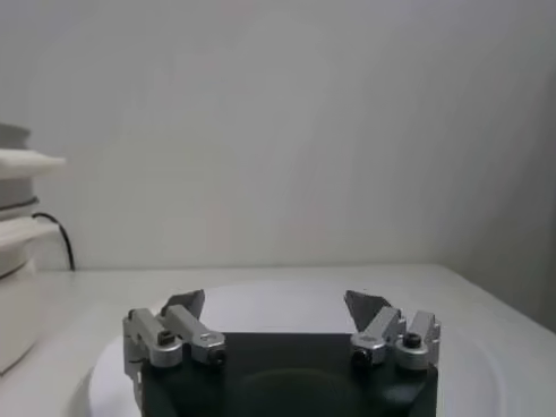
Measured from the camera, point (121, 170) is 60.0 cm away.
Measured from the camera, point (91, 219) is 61.1 cm away.
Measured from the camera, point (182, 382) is 13.0 cm away.
